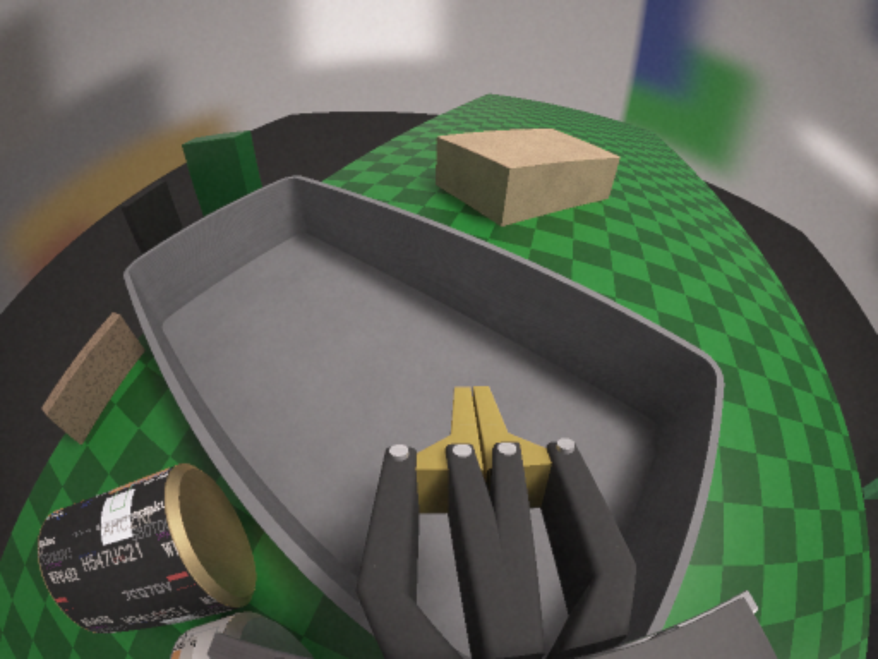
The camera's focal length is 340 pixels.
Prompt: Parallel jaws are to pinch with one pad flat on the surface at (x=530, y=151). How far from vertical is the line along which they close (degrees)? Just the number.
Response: 0

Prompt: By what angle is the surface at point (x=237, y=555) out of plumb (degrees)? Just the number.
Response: 0

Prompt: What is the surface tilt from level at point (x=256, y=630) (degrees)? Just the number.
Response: 90

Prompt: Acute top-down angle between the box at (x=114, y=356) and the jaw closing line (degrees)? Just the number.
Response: 76

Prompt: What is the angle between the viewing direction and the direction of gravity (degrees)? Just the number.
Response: 43

